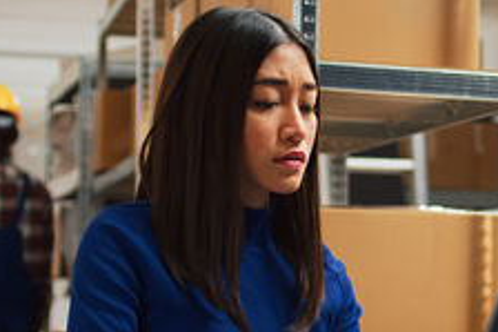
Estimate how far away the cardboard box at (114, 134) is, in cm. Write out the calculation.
Edges: (115, 88), (113, 167)
True size ≈ 27.2 cm
Size in the image = √((115 − 113)² + (167 − 88)²) = 79 px
Focal length ≈ 1280 px
Distance from the camera = focal length × true size / size in the image = 1280 × 27.2 / 79 = 440.7 cm
